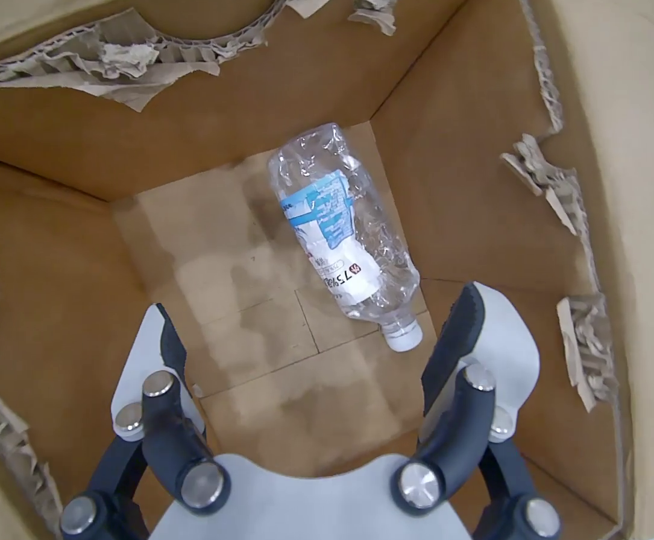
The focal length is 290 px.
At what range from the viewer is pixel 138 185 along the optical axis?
20.7 cm

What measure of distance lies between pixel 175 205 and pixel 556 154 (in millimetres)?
243

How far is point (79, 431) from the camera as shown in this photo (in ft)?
0.385

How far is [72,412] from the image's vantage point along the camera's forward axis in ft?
0.385

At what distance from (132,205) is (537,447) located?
344 mm

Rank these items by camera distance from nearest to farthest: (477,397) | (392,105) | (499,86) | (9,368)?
(477,397)
(9,368)
(499,86)
(392,105)

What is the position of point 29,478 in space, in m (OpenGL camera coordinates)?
(-0.099, -0.069, -0.088)

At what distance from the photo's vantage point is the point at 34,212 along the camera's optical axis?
13.4 cm

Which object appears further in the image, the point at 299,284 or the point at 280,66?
the point at 299,284

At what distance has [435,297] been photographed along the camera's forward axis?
10.10 inches

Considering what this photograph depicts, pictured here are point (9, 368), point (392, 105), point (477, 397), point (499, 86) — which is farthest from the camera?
point (392, 105)

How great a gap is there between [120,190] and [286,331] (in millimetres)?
165

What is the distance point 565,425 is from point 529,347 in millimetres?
142

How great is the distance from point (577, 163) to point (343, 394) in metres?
0.237

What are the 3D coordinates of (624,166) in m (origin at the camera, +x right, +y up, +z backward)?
(0.120, 0.041, -0.109)

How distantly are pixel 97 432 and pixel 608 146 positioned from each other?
0.817 feet

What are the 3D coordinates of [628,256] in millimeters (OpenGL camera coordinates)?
(126, 5, -114)

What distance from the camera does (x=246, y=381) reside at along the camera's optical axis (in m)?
0.249

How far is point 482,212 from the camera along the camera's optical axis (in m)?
0.170

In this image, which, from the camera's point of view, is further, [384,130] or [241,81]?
[384,130]

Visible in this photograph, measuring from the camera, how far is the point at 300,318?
0.835 ft

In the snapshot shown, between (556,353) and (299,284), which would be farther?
(299,284)

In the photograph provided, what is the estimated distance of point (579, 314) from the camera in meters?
0.133
